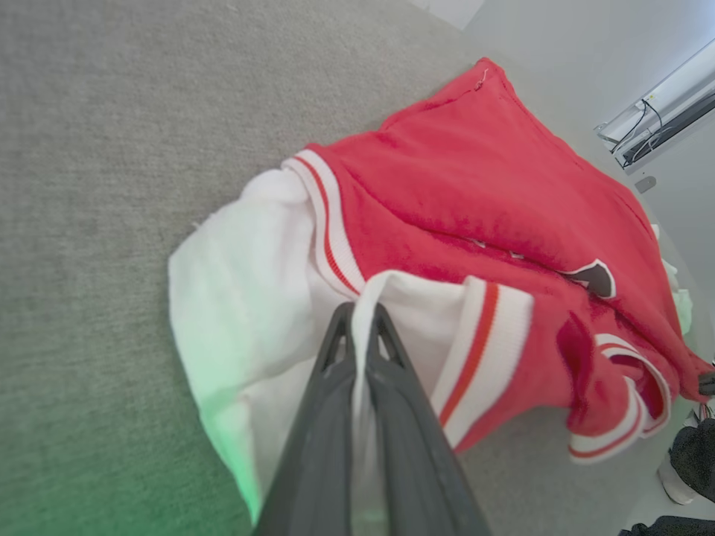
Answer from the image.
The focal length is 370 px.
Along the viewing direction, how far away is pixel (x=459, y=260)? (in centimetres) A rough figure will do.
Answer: 15 cm
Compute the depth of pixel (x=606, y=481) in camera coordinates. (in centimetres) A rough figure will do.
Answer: 18 cm
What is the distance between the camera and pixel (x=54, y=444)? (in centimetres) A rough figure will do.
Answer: 8 cm
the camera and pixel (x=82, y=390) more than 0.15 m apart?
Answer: no
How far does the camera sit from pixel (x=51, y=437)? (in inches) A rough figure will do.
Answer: 3 in
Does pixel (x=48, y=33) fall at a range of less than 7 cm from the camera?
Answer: no
